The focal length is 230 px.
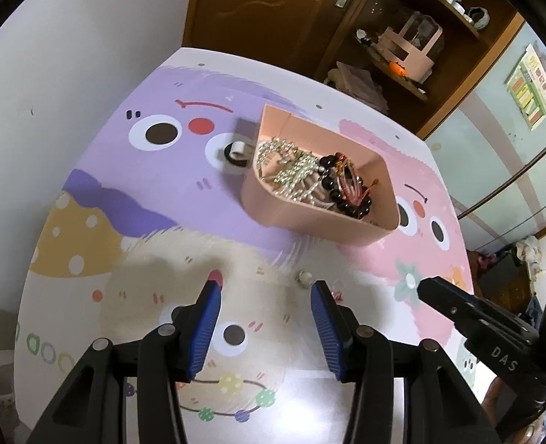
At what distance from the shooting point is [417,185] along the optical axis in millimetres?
387

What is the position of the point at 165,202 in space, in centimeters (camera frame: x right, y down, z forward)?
(-10.3, -2.0, 20.6)

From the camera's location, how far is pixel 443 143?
2.673ft

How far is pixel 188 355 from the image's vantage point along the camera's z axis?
6.5 cm

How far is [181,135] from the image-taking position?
0.25m

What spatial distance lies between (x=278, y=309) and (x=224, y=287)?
52 mm

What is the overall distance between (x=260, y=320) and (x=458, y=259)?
405 millimetres

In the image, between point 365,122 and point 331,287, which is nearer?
point 331,287

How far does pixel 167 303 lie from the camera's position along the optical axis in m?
0.17

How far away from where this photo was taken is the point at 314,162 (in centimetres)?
24.9

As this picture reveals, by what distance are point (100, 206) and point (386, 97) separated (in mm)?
1357

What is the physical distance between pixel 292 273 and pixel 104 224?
0.611 ft

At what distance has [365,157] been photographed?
0.980 ft

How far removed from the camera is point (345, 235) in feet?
0.78

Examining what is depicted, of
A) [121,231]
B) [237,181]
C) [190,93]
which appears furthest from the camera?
[190,93]

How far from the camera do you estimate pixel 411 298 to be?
25.5 centimetres

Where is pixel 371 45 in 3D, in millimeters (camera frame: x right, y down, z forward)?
(481, -843, 791)

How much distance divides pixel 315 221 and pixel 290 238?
0.108 ft

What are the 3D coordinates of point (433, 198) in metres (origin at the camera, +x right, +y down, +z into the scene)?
(0.332, -0.051, 0.394)

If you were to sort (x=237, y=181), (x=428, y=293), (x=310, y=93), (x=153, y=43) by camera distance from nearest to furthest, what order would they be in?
(x=428, y=293)
(x=237, y=181)
(x=310, y=93)
(x=153, y=43)

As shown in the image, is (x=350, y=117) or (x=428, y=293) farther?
(x=350, y=117)

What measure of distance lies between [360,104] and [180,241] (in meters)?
0.48

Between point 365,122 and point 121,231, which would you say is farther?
point 365,122
